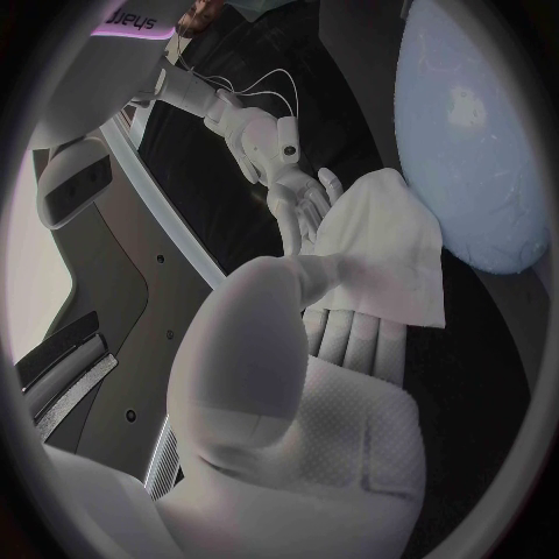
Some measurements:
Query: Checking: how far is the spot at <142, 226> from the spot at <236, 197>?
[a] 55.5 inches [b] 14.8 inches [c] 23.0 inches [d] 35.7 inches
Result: [d] 35.7 inches
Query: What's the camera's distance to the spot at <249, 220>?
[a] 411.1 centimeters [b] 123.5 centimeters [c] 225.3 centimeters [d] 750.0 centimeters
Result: [b] 123.5 centimeters
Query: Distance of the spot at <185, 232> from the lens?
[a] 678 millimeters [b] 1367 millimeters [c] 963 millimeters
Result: [b] 1367 millimeters
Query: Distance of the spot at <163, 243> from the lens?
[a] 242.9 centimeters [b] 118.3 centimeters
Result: [b] 118.3 centimeters
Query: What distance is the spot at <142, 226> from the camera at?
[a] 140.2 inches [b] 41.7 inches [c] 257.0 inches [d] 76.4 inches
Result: [b] 41.7 inches
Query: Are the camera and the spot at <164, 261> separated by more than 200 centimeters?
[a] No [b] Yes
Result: [a] No
